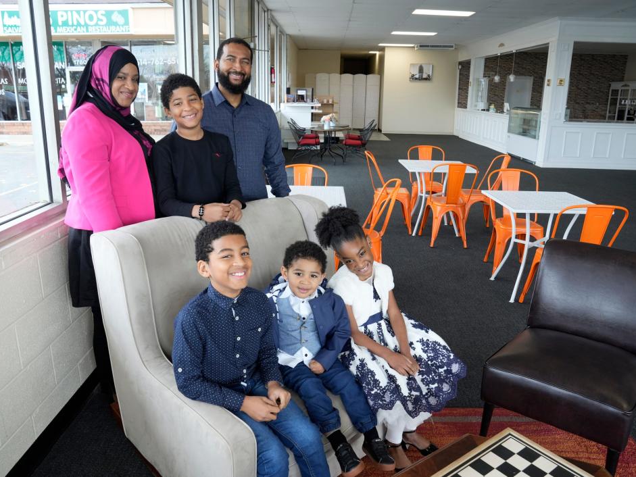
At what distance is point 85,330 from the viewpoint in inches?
94.6

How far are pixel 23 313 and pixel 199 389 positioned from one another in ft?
2.82

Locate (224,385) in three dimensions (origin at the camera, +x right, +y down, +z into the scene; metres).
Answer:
(-0.31, 0.50, 1.68)

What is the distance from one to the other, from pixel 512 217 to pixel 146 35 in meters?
3.13

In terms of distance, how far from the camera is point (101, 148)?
6.43 feet

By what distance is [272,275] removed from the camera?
2.28 meters

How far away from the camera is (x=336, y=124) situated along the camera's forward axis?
11031 mm

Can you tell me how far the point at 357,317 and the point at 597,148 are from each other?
10.0 m

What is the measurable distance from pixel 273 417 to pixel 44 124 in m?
1.60

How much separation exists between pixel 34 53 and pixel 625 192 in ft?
27.7

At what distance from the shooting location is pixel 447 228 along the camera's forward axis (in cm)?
583

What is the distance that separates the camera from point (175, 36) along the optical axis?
457cm

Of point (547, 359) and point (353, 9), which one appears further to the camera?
point (353, 9)

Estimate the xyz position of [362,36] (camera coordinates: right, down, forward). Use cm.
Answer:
(123, -557, 1373)

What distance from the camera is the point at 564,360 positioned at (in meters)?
2.06

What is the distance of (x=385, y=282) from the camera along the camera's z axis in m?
2.16

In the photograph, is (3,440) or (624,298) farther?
(624,298)

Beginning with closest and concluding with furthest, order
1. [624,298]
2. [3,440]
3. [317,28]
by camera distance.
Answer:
1. [3,440]
2. [624,298]
3. [317,28]

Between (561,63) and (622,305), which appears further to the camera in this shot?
(561,63)

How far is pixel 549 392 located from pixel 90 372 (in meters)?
2.11

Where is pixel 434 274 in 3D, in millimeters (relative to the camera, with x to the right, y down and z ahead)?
(1018, 316, 4370)

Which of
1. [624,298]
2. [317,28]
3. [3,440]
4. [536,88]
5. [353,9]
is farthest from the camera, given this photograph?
[536,88]

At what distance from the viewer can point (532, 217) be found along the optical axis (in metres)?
6.13
